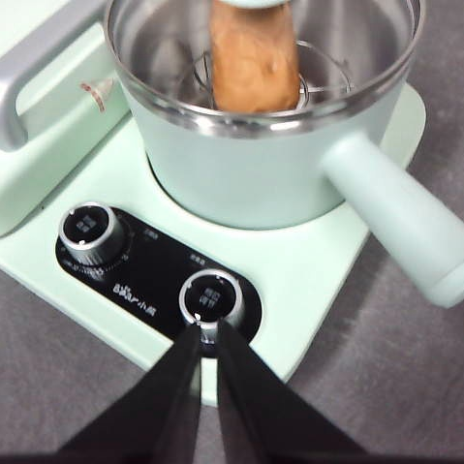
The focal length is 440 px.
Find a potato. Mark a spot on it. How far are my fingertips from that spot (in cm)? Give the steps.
Where the fingertips would meet: pixel (210, 335), depth ≈ 12.3 cm
Potato: pixel (253, 63), depth ≈ 22.7 cm
Ahead = object depth − fingertip depth = 22.7 − 12.3 = 10.4 cm
Right of the fingertips ≈ 2.3 cm
Down from the fingertips ≈ -11.7 cm
Distance = √(ahead² + right² + down²) = √(10.4² + 2.3² + (-11.7)²) = 15.8 cm
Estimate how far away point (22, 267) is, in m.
0.265
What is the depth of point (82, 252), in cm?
24.8
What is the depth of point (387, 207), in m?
0.190
